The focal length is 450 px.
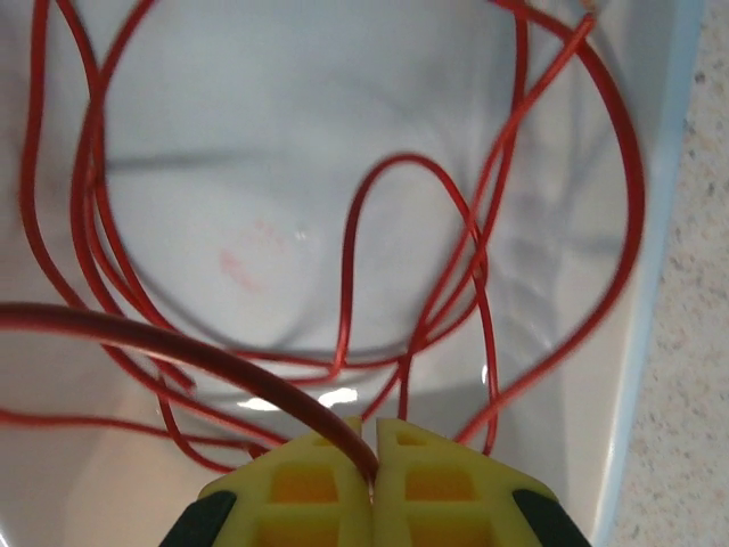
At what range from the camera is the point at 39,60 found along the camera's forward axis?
12.2 centimetres

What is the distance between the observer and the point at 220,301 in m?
0.158

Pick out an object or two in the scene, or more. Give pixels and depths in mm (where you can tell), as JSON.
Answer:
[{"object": "white bin", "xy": [262, 137], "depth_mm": 139}, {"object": "red cable", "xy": [395, 161]}]

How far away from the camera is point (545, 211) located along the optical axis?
14.8 centimetres

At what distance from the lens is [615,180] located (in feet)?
0.491

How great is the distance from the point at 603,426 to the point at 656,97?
134 millimetres

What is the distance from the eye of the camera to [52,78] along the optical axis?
0.126 metres

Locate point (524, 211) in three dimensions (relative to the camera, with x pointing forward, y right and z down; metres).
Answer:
(0.148, 0.053, -0.022)

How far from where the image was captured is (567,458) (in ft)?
0.654

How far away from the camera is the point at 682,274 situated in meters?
0.170

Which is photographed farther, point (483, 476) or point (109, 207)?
point (109, 207)

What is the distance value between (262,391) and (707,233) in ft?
0.588

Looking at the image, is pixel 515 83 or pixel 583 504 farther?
pixel 583 504

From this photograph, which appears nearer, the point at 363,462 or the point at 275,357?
the point at 363,462

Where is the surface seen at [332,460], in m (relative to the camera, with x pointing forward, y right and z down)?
(0.073, -0.006, 0.030)

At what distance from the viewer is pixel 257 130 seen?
0.138 m

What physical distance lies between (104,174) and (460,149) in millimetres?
113

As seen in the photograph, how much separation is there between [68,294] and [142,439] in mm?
62
